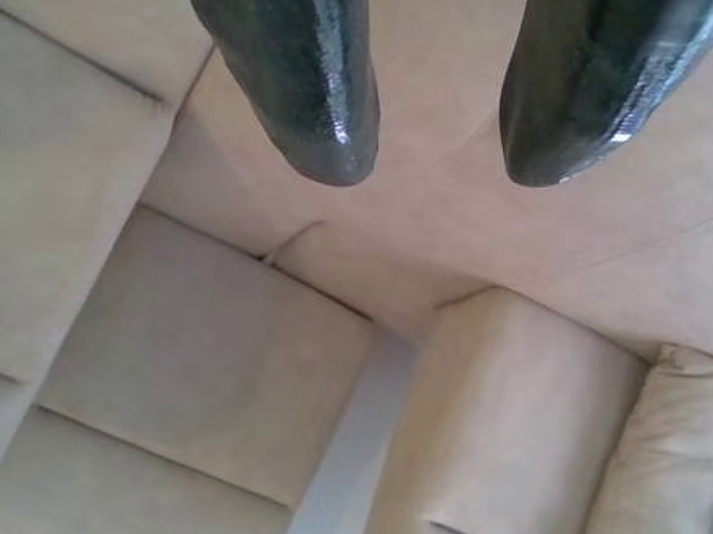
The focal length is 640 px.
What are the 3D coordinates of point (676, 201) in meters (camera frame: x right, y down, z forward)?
(0.384, -0.079, 0.756)

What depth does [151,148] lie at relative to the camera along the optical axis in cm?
84.7

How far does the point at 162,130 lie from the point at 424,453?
604mm

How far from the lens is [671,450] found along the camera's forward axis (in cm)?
100.4

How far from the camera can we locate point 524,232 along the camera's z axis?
0.870m

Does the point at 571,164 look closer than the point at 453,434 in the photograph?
Yes

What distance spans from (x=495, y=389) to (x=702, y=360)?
1.110 feet

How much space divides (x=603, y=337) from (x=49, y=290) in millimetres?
851

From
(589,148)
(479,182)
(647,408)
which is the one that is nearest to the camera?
(589,148)

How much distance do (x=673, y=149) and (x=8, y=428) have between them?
0.903 metres

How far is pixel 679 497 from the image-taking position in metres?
0.999

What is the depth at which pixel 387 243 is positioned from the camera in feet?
3.332

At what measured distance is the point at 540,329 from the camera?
1.032 m

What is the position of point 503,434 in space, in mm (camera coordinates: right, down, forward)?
(226, 255, 998)

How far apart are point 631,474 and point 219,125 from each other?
0.821 m

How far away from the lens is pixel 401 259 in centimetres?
105.8

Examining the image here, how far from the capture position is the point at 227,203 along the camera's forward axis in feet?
3.453

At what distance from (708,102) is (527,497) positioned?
666mm

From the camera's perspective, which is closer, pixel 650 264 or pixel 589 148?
pixel 589 148

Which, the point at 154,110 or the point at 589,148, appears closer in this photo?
the point at 589,148

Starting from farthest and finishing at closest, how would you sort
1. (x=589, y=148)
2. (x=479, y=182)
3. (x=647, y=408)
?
(x=647, y=408)
(x=479, y=182)
(x=589, y=148)

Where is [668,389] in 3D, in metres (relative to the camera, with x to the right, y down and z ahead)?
(0.495, 0.193, 1.017)

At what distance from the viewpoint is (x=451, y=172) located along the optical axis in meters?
0.810
